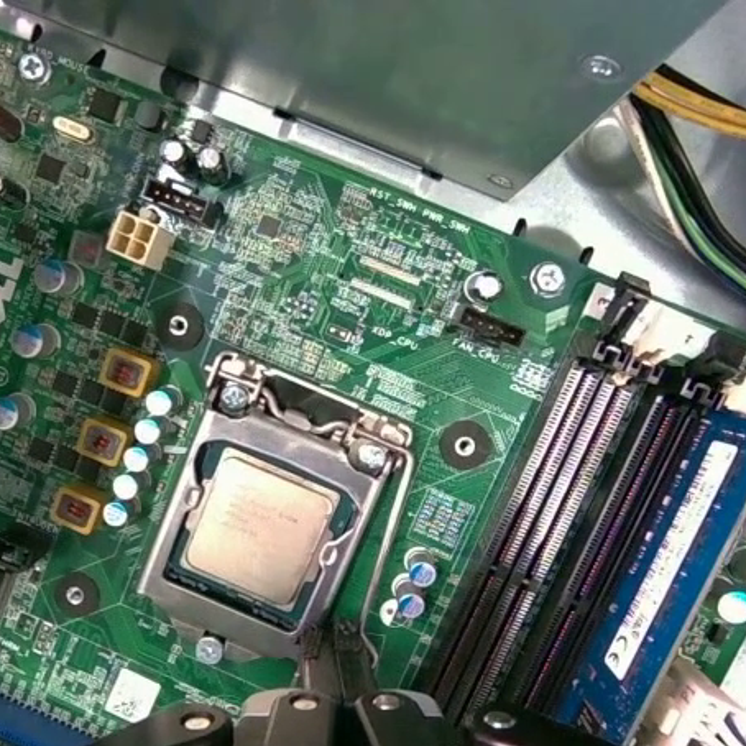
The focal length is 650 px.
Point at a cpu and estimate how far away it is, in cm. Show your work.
Location: (258, 523)
Edges: (202, 502), (314, 554)
Apparent size = √((314 − 202)² + (554 − 502)²) = 123 px
Actual size ≈ 3.0 cm
Depth = focal length × actual size ÷ apparent size = 650 × 3.0 ÷ 123 = 15.9 cm
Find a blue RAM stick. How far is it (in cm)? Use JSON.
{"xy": [674, 561], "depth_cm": 13.3}
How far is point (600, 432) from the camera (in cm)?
15.0
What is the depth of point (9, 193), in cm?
15.1
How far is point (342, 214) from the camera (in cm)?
15.5
